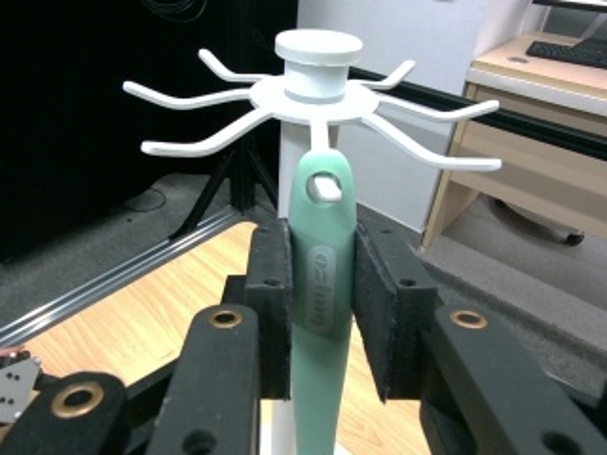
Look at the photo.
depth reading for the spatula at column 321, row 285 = 0.3 ft.
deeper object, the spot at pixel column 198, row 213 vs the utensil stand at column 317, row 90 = The spot at pixel column 198, row 213.
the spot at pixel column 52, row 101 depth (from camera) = 4.1 ft.
